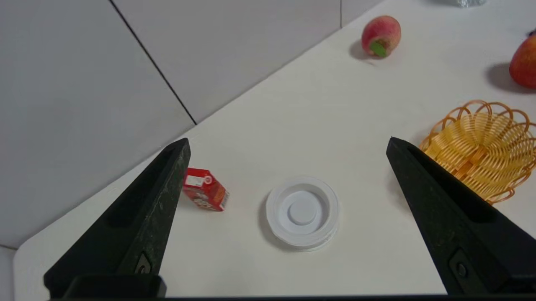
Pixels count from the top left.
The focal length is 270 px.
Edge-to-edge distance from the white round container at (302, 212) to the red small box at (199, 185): 6.8 cm
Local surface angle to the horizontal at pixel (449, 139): 39 deg
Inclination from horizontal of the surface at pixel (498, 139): 18 deg
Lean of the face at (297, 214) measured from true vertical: 80 deg
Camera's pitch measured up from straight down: 36 deg
